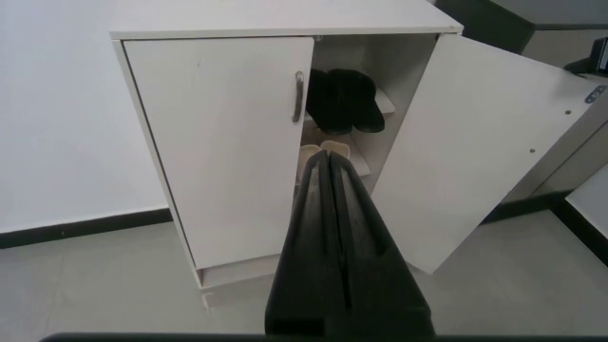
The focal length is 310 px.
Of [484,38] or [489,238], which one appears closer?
[484,38]

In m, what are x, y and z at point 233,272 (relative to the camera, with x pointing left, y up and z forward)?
(0.198, -0.281, 0.896)

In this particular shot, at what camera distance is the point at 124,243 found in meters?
0.93

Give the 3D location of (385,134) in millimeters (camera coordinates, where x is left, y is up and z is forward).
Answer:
(-185, 89, 703)

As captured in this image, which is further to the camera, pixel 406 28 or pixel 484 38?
pixel 484 38

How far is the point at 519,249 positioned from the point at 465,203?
2.107 ft

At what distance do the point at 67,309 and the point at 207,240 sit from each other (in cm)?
47.0

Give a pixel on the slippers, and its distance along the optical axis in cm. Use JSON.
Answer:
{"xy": [347, 95], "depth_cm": 62.7}

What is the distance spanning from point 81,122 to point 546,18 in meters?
0.94

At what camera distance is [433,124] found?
0.58 m

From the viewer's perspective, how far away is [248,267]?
909 mm

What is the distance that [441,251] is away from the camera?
79.6 cm

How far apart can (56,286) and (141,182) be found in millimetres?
356

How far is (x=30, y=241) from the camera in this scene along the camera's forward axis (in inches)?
35.21

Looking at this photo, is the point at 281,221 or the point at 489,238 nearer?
the point at 281,221

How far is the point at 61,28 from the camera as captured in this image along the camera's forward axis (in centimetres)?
55.5

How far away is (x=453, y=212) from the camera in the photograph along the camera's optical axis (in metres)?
0.69

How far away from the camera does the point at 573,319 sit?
0.98m
